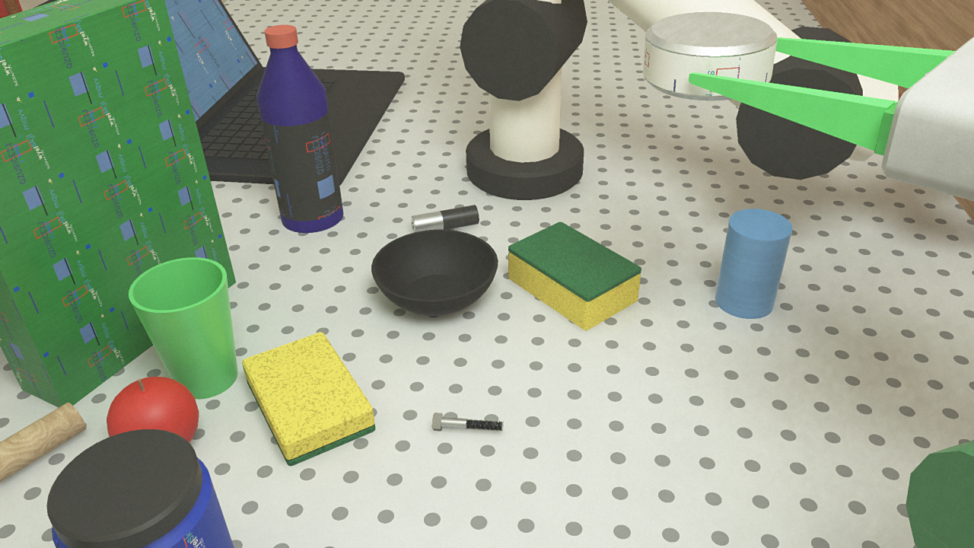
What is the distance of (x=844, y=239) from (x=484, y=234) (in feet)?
1.223

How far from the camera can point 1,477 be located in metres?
0.566

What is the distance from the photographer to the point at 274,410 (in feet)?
1.948

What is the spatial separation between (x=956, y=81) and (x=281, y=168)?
60.4 centimetres

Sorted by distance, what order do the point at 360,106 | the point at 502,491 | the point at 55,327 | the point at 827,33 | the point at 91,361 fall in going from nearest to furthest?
the point at 502,491 → the point at 55,327 → the point at 91,361 → the point at 827,33 → the point at 360,106

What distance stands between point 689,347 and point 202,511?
0.423 metres

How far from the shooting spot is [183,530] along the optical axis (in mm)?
408

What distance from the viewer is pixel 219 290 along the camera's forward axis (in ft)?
1.959

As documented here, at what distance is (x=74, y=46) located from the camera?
55.9 centimetres

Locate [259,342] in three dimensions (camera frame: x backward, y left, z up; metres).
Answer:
(-0.699, 0.202, -0.060)

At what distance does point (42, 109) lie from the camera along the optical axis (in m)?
0.549

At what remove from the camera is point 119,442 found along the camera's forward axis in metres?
0.435

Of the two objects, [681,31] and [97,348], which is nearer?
[681,31]

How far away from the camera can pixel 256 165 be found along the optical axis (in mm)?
951

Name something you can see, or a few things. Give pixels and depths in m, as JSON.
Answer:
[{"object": "sponge", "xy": [574, 275], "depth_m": 0.705}, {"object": "battery", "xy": [446, 219], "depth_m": 0.831}]

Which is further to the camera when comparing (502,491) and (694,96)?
(502,491)

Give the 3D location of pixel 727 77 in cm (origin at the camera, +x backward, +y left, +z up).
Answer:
(-48.2, -14.7, 12.0)

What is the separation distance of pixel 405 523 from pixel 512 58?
1.582 ft
